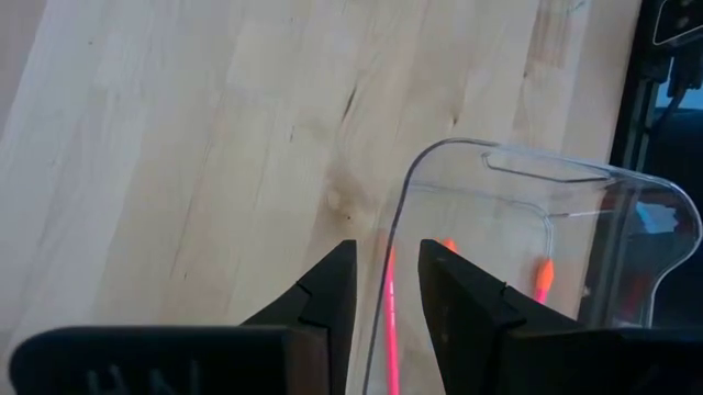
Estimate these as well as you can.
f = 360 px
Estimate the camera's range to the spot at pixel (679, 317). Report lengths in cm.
31.9 centimetres.
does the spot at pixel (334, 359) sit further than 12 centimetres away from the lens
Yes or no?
No.
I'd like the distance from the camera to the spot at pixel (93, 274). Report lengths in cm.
26.0 centimetres.
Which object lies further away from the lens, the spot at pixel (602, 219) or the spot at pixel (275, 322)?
The spot at pixel (602, 219).
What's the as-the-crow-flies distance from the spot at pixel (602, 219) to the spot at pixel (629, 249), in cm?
3.6 centimetres.
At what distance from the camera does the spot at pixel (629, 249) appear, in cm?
30.9 centimetres.
